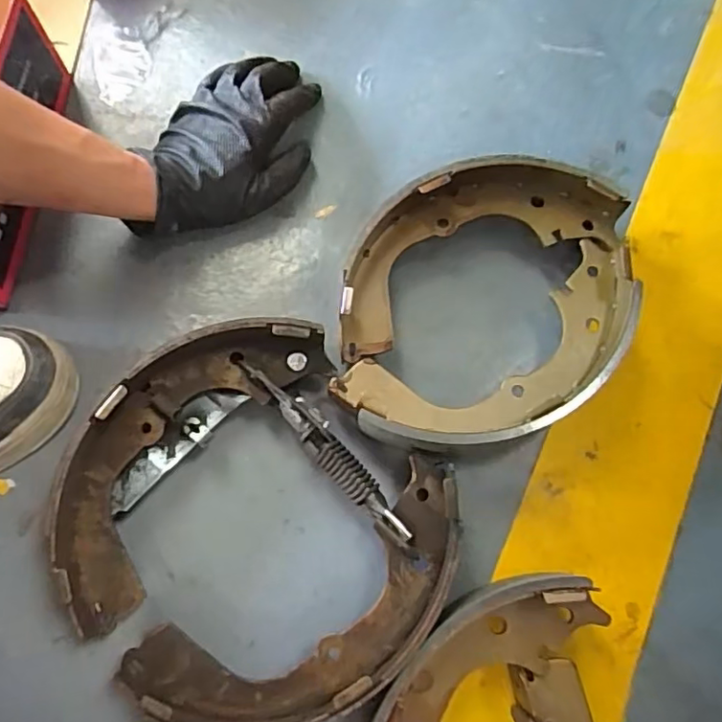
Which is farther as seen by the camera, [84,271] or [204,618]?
[84,271]

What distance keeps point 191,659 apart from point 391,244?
311 mm

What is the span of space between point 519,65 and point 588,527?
399 millimetres

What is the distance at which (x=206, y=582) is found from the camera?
0.41 metres

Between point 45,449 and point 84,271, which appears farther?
point 84,271

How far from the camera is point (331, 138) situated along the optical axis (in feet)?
1.69

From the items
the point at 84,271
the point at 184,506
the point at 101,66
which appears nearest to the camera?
the point at 184,506

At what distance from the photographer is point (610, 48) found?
537mm

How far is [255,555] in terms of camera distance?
0.41 m

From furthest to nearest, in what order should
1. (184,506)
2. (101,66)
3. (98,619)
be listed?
(101,66) > (184,506) > (98,619)

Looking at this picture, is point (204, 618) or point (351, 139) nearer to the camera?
point (204, 618)

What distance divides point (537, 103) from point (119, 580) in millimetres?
503

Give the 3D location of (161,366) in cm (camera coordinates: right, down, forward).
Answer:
(-14.0, 0.4, 41.5)

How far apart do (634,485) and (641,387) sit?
75 millimetres

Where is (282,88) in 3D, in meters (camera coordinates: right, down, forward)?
(-0.065, -0.224, 0.487)

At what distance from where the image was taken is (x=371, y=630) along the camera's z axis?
1.207 ft

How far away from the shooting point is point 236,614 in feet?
1.31

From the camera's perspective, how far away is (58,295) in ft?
1.53

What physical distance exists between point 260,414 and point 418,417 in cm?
11.8

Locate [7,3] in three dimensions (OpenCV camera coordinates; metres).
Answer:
(-0.269, -0.272, 0.450)

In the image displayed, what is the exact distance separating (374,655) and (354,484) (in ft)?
0.34

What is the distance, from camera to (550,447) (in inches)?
16.99

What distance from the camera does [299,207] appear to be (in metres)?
0.49
